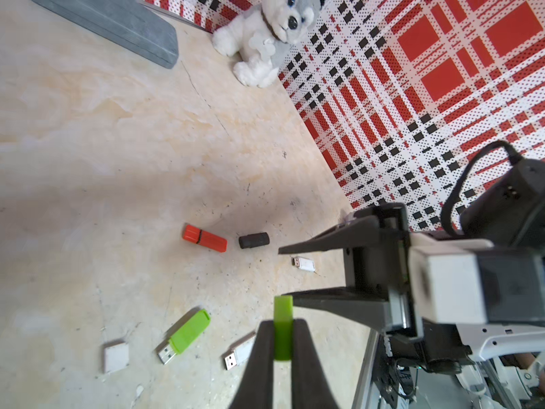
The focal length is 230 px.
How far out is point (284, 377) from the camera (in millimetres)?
298

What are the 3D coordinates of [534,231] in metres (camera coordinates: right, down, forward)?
(0.180, 0.018, 0.150)

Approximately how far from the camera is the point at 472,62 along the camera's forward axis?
51.8 cm

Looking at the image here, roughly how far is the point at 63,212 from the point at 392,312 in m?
0.290

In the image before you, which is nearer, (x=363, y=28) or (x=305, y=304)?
(x=305, y=304)

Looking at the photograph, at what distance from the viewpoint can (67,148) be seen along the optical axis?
23.7cm

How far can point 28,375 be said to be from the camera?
6.55 inches

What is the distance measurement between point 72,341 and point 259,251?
8.66 inches

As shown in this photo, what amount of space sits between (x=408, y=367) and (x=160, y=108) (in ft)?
2.158

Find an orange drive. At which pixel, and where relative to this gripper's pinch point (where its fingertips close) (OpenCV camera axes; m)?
(205, 238), offset (-0.087, -0.010, 0.196)

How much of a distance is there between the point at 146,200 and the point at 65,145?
8.7cm

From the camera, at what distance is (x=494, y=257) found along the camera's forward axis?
100 millimetres

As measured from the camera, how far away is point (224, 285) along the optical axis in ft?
0.962

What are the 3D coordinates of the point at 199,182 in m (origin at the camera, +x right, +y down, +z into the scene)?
(-0.103, -0.030, 0.333)

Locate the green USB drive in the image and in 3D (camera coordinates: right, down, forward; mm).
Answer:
(187, 332), at (-85, 120, 235)

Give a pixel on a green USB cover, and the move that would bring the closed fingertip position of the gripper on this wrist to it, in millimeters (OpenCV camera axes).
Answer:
(283, 319), offset (1, -4, 2)

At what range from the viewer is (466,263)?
0.336ft

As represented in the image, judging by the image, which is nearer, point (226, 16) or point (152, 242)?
point (152, 242)

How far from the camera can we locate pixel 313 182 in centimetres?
57.7

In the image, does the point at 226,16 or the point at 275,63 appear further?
the point at 226,16
